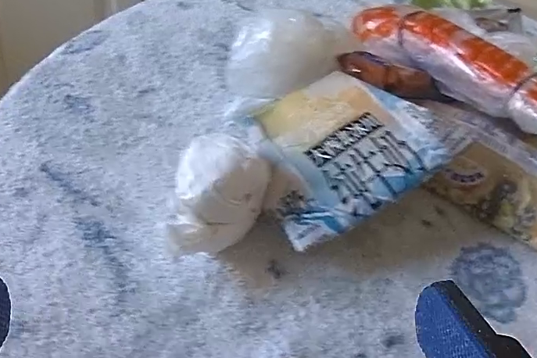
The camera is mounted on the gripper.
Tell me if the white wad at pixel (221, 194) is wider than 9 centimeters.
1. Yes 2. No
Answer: 2. No
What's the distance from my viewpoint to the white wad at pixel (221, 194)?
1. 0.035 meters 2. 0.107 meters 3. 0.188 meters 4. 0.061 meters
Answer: 3. 0.188 meters
